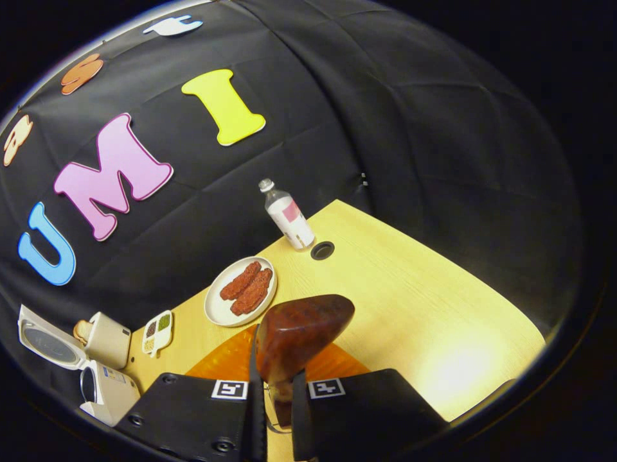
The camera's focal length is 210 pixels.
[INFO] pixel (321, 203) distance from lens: 76.8cm
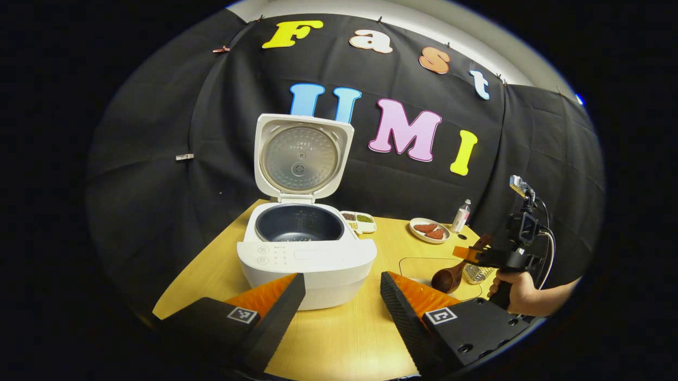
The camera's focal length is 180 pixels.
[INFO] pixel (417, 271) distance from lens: 43.9cm
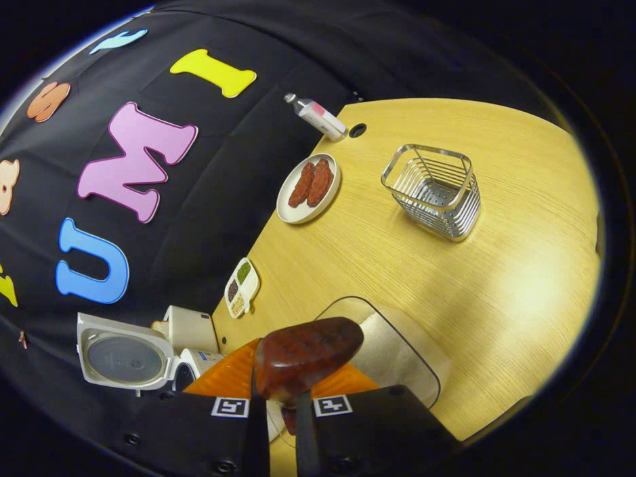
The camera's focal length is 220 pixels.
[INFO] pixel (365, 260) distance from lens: 36.1cm
